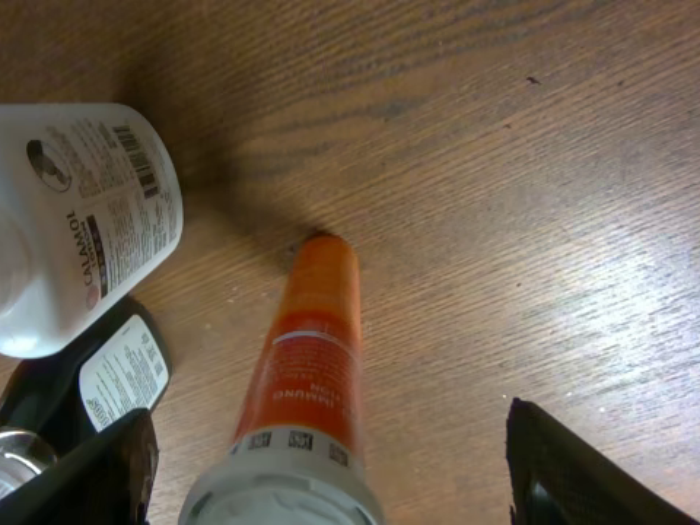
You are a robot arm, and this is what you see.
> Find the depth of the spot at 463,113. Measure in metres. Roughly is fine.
0.18
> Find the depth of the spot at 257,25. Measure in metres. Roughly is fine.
0.17
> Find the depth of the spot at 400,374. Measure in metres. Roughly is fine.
0.22
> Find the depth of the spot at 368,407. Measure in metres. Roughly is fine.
0.22
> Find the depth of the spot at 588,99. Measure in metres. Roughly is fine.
0.18
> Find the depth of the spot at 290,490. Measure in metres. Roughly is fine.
0.07
